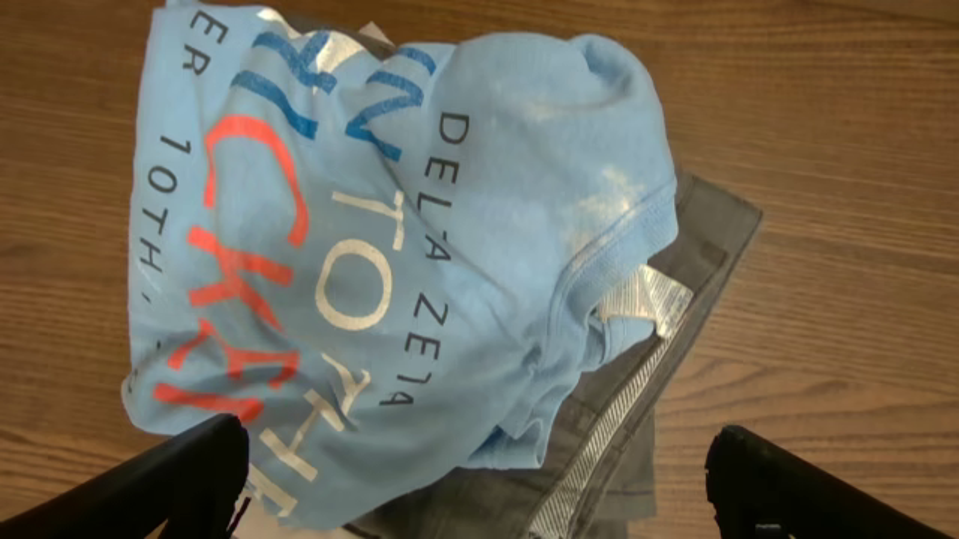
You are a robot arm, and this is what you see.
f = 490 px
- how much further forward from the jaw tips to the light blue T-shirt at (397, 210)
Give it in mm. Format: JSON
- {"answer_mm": 116}
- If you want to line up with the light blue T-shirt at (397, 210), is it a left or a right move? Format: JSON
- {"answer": "left"}
